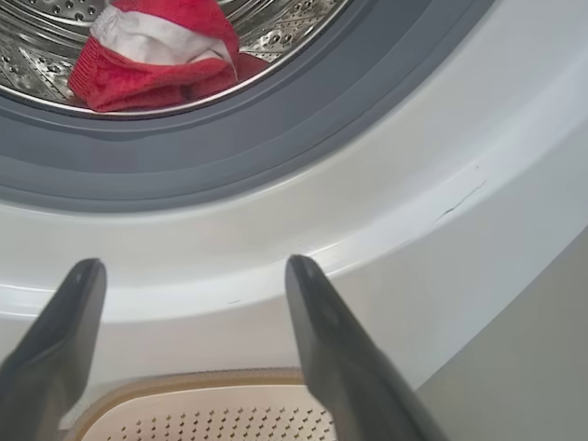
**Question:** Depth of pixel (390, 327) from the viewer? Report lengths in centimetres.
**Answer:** Along the camera's viewing axis, pixel (390, 327) is 39.0 centimetres out.

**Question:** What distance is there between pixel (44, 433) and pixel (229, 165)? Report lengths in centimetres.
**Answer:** Pixel (229, 165) lies at a distance from pixel (44, 433) of about 19.5 centimetres.

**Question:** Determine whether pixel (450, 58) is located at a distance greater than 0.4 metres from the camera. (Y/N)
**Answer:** N

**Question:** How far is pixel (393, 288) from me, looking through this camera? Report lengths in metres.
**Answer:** The range from the camera to pixel (393, 288) is 0.345 metres.

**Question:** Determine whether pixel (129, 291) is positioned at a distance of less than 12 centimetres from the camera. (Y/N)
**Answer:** N

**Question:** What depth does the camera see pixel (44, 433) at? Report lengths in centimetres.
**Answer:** Pixel (44, 433) has a depth from the camera of 6.5 centimetres.

